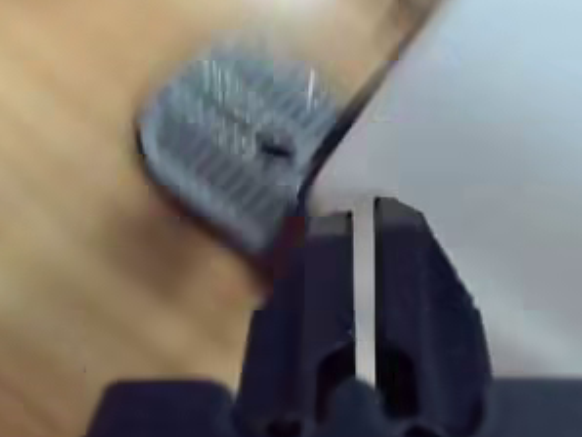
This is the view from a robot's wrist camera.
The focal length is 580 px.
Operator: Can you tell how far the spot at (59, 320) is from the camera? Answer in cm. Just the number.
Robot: 22.6
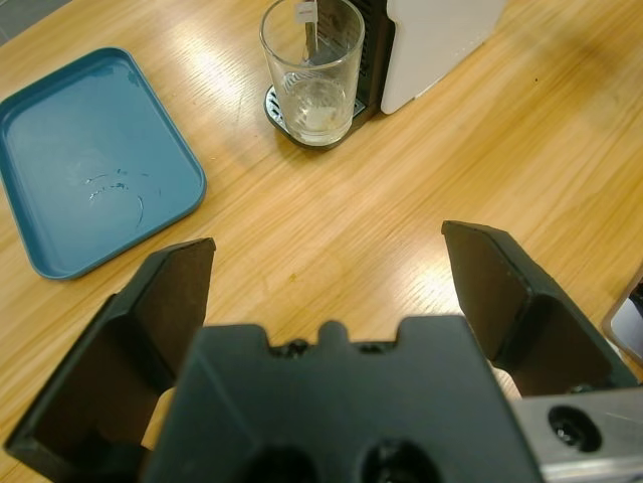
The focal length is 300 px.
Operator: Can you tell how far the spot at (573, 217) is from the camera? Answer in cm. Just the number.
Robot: 28.1
